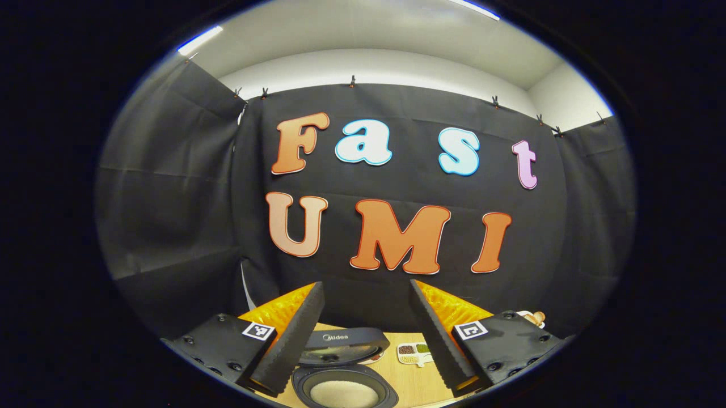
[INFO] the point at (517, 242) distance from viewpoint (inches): 23.6
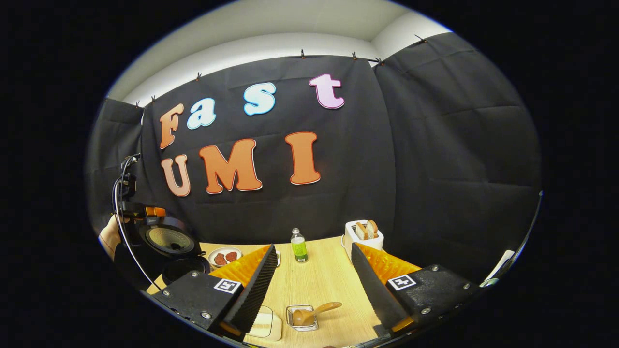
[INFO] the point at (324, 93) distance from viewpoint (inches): 30.4
